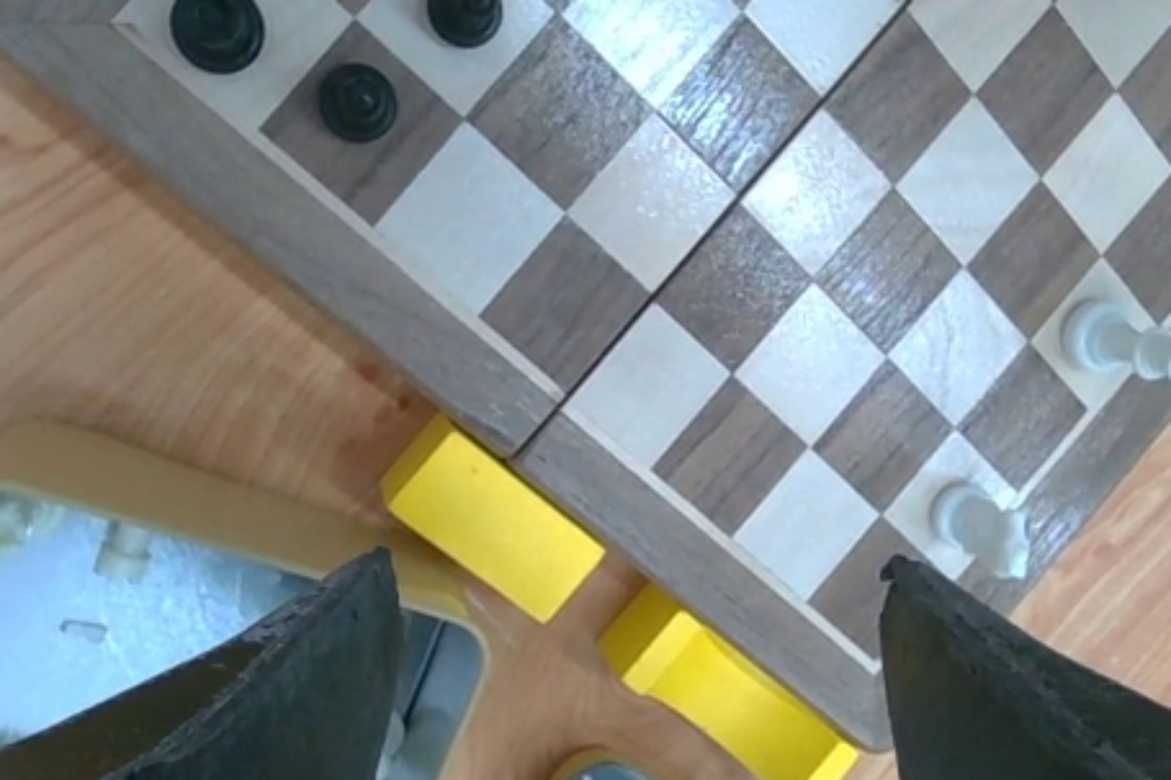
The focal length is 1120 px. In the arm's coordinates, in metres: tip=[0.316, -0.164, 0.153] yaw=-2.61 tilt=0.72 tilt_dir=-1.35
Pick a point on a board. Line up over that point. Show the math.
Board: at (922, 78)
Where the gripper would land: (507, 420)
Gap right in the picture ≈ 0.102 m
Gap up in the picture ≈ 0.080 m
Picture right, in the arm's axes = (cos(yaw), sin(yaw)) = (cos(-2.61), sin(-2.61)) = (-0.862, -0.507)
Picture up, in the arm's axes = (-sin(yaw), cos(yaw)) = (0.507, -0.862)
Move = gap right × picture right + gap up × picture up = 0.102 × (-0.862, -0.507) + 0.080 × (0.507, -0.862) = (-0.047, -0.121) m
New position = tip + move = (0.316, -0.164) + (-0.047, -0.121) = (0.269, -0.285) m
Distance to move = √((-0.047)² + (-0.121)²) = 0.130 m
Already lined up (within 0.02 m)? 0.130 ≥ 0.02, so no
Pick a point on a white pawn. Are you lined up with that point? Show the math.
White pawn: at (1105, 346)
Where the gripper would land: (507, 420)
Gap right in the picture ≈ 0.157 m
Gap up in the picture ≈ 0.016 m
Picture right, in the arm's axes = (cos(yaw), sin(yaw)) = (cos(-2.61), sin(-2.61)) = (-0.862, -0.507)
Picture up, in the arm's axes = (-sin(yaw), cos(yaw)) = (0.507, -0.862)
Move = gap right × picture right + gap up × picture up = 0.157 × (-0.862, -0.507) + 0.016 × (0.507, -0.862) = (-0.127, -0.093) m
New position = tip + move = (0.316, -0.164) + (-0.127, -0.093) = (0.189, -0.257) m
Distance to move = √((-0.127)² + (-0.093)²) = 0.157 m
Lined up (within 0.02 m)? 0.157 ≥ 0.02, so no
